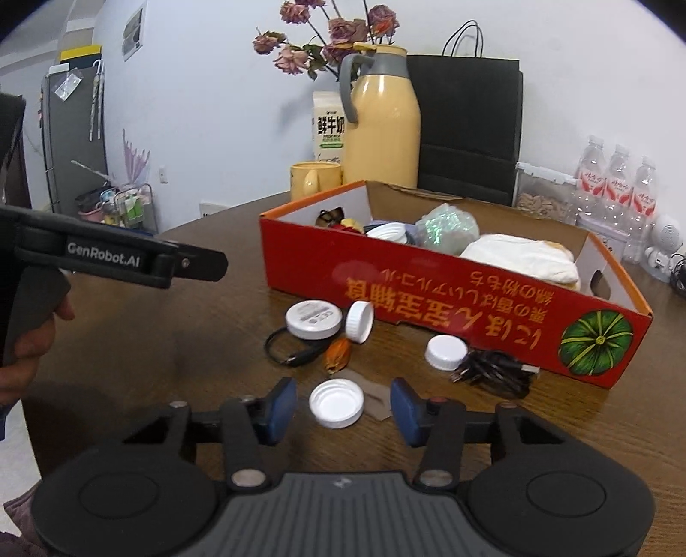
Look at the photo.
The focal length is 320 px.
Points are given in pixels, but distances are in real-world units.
[request] How far is it from the spot at x=240, y=313 over to the spot at x=371, y=138? Reply in plain English.
[reply] Around 38.1 centimeters, point to point.
[request] closer to camera: the spot at x=240, y=313 or the spot at x=336, y=361? Reply in plain English.
[reply] The spot at x=336, y=361, it seems.
[request] How far into the scene is the spot at x=304, y=421, counting from the camera? Reply in plain English.
[reply] It's roughly 17.2 centimeters from the lens.
[request] Quick sanity check: the spot at x=195, y=390 more than 10 centimeters out from the camera? Yes or no?
[reply] Yes
[request] need distance the spot at x=583, y=296 to the spot at x=195, y=390
Reply in plain English.
[reply] About 26.1 centimeters.
[request] Please tell me whether the spot at x=583, y=296 or the spot at x=371, y=138 is farther from the camera. Reply in plain English.
[reply] I think the spot at x=371, y=138.
[request] how far between the spot at x=304, y=421 and the spot at x=269, y=205
Reply in plain English.
[reply] I'd say 49.6 centimeters.
